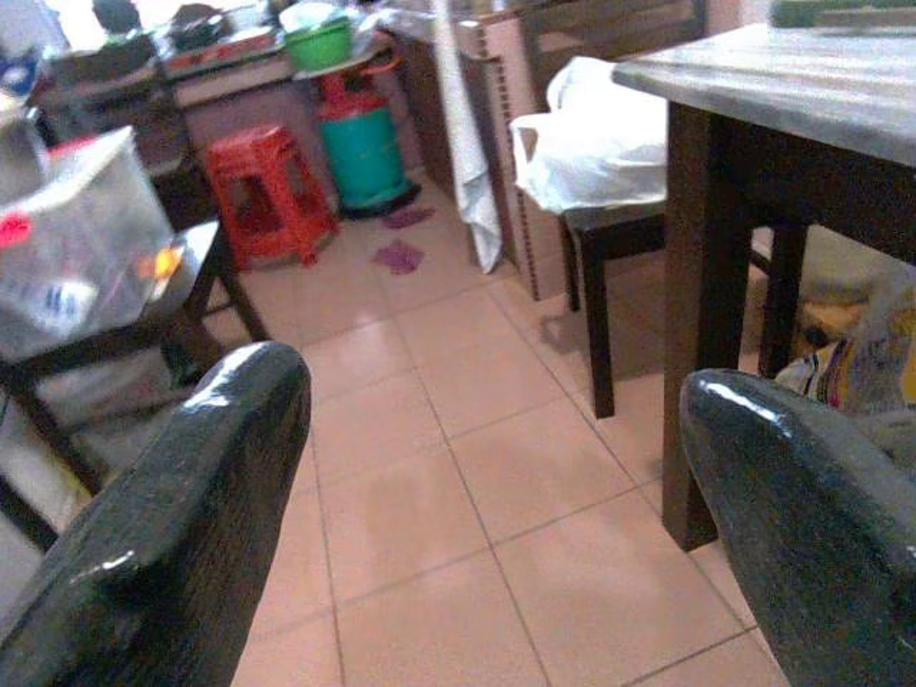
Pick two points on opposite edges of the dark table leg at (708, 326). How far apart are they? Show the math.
Physical span ≈ 8.4 cm
Edge pixels: (668, 326), (741, 327)
Span in the image = √((741 - 668)² + (327 - 326)²) = 73 px
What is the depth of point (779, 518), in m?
0.075
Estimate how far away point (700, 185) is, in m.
0.553
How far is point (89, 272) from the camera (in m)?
0.964
